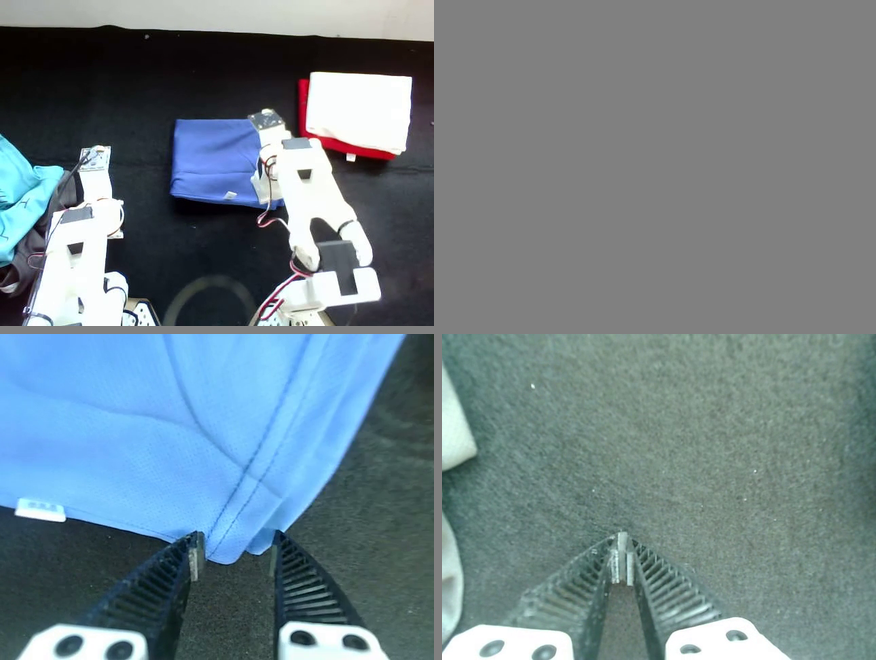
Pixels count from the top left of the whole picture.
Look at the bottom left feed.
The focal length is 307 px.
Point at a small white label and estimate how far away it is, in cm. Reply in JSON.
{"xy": [41, 509], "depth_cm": 13.3}
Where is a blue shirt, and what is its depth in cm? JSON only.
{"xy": [204, 436], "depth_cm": 12.5}
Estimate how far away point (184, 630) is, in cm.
17.7
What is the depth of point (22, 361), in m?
0.12
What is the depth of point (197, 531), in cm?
13.4
